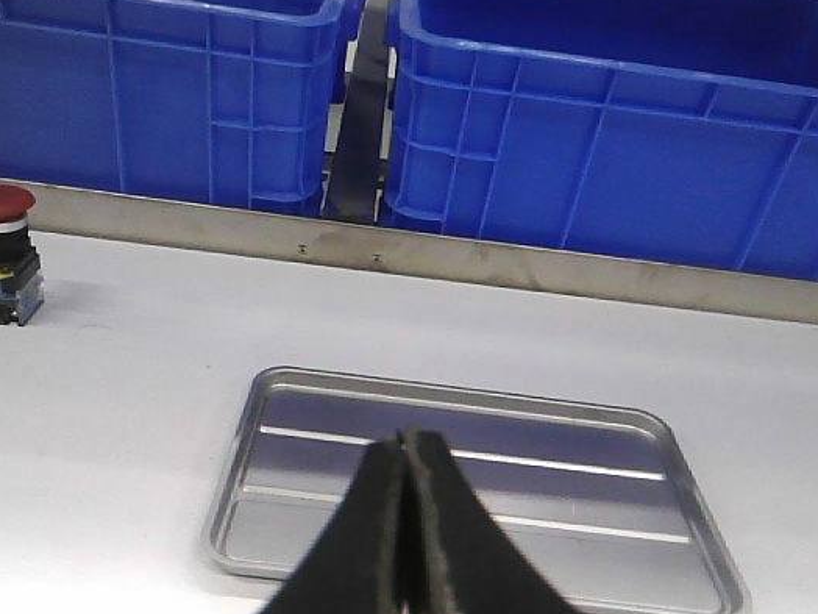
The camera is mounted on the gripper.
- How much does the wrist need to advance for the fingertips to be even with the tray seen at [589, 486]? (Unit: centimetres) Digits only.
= 23.7
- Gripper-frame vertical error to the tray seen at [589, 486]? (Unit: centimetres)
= down 16.4
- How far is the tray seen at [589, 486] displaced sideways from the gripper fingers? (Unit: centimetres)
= right 9.6
